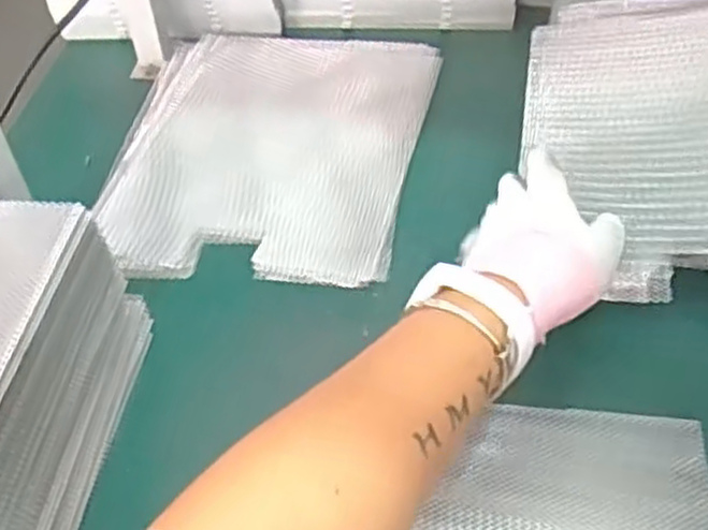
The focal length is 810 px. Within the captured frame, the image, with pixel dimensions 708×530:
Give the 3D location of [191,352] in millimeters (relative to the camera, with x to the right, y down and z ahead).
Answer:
(-123, 66, 612)

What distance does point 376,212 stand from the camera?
697mm

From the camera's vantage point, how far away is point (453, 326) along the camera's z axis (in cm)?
38.9

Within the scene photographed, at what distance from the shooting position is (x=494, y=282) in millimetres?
409

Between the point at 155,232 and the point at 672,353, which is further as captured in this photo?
the point at 155,232

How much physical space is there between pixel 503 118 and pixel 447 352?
0.432 m

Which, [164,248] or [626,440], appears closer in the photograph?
[626,440]

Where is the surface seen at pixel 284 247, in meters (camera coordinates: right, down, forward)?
(-0.058, -0.015, 0.674)

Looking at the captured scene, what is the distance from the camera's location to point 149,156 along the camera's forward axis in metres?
0.755

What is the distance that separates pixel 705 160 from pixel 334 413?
1.228 feet

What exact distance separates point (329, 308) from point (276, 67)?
0.303 metres

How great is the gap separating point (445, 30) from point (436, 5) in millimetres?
36

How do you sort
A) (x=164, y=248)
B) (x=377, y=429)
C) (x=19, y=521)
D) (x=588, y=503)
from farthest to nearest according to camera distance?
(x=164, y=248) → (x=588, y=503) → (x=19, y=521) → (x=377, y=429)

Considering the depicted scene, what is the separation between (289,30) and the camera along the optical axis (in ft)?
2.993

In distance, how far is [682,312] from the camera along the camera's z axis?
0.619 meters

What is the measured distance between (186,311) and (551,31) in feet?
1.319

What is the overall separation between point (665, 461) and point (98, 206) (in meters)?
0.498

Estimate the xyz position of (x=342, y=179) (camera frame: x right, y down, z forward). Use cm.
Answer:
(-1.1, -7.6, 72.2)

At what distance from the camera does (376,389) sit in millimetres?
350

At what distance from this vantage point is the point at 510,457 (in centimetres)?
54.2

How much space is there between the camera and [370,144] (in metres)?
0.751

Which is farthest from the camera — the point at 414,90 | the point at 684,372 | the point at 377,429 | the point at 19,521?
the point at 414,90

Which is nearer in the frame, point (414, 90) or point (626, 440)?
point (626, 440)
